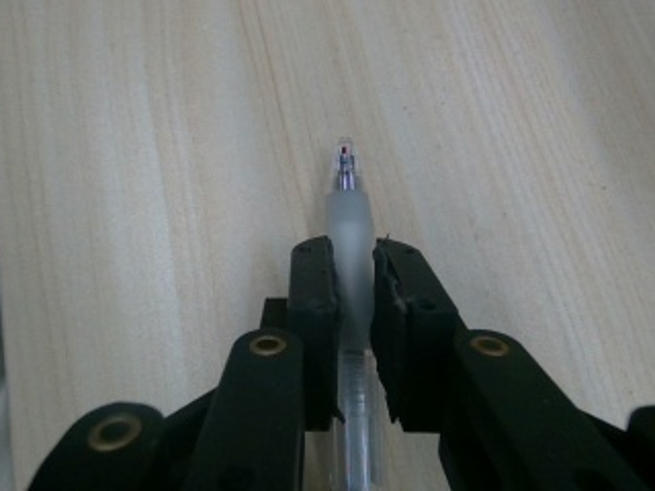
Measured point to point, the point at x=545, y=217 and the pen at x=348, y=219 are 2.5 in apart.
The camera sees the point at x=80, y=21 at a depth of 5.0 in.
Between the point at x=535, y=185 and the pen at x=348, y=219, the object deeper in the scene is the point at x=535, y=185.
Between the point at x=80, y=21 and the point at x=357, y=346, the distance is 4.8 in.
